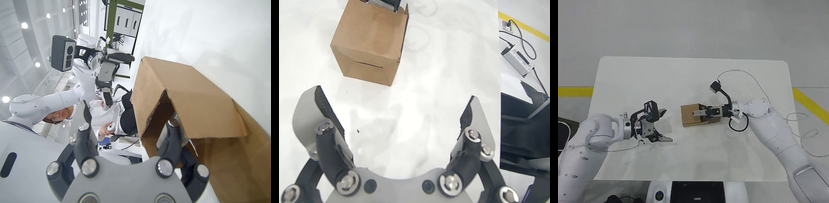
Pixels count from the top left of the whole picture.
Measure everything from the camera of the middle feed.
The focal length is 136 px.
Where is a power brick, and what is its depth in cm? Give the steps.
Pixel: (516, 61)
Opposite edges: (505, 47), (529, 72)
Size in the image = √((529 - 505)² + (72 - 47)²) = 35 px
Physical size ≈ 29.1 cm
Distance = focal length · physical size / size in the image = 136 · 29.1 / 35 = 113.1 cm
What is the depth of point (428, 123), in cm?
22.5
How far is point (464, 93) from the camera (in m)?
0.26
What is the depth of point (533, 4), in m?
1.66
